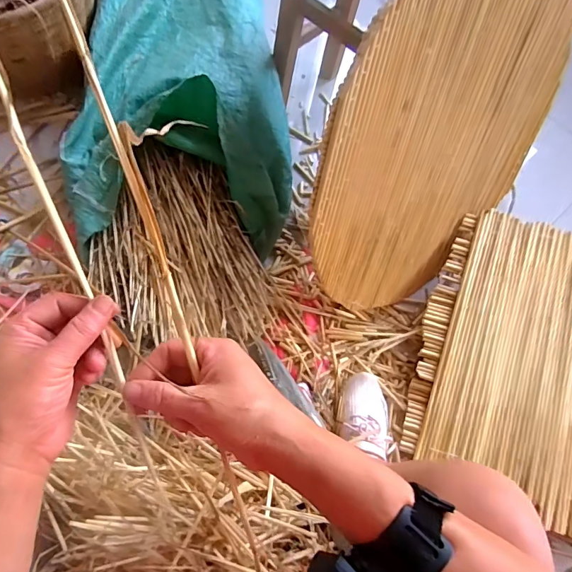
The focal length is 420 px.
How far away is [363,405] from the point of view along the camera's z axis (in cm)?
76.0

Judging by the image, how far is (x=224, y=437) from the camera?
265mm

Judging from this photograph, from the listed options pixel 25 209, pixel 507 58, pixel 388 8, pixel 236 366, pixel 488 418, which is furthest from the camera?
pixel 25 209

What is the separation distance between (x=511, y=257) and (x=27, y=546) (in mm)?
886

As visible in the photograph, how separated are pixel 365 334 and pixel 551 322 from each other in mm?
341

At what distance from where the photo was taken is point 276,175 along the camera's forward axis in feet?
2.715

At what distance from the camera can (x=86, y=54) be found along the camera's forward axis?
0.797 feet

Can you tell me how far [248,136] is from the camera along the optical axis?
81.8 centimetres

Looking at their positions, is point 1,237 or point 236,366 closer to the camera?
point 236,366

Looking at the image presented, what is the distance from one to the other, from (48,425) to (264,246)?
614 mm

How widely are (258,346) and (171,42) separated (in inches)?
26.65

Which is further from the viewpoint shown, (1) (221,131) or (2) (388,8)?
(1) (221,131)

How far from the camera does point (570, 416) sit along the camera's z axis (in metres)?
0.798

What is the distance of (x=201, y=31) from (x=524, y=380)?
0.943 metres

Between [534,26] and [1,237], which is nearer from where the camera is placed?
[534,26]

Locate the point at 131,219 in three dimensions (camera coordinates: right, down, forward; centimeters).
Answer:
(-29.9, -12.5, 78.3)

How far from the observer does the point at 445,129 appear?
0.676 metres

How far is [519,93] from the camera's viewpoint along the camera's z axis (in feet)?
2.515

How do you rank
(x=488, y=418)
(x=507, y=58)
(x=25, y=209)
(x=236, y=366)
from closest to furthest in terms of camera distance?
(x=236, y=366) → (x=507, y=58) → (x=488, y=418) → (x=25, y=209)

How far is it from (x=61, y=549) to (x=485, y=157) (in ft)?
2.992

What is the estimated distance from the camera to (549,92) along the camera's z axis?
836 mm

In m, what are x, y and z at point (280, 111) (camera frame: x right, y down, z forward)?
(-0.018, -0.361, 0.906)

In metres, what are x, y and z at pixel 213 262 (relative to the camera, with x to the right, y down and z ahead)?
(-0.138, -0.041, 0.777)
